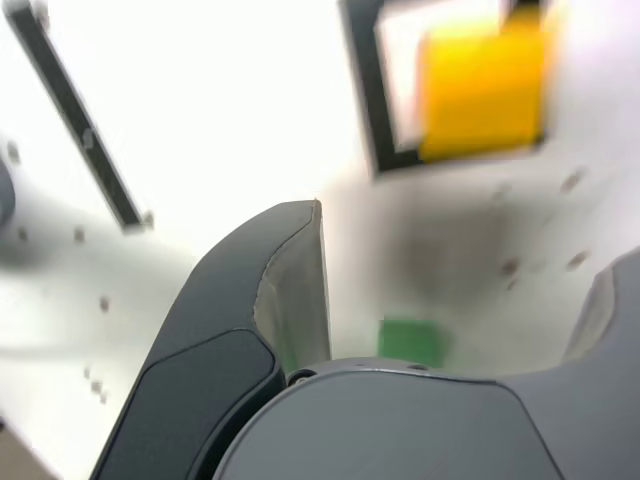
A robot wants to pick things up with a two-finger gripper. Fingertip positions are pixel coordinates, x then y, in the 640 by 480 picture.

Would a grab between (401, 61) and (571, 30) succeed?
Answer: Yes

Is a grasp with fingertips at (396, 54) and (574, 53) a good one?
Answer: Yes

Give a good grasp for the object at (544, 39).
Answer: [[399, 97], [562, 92]]

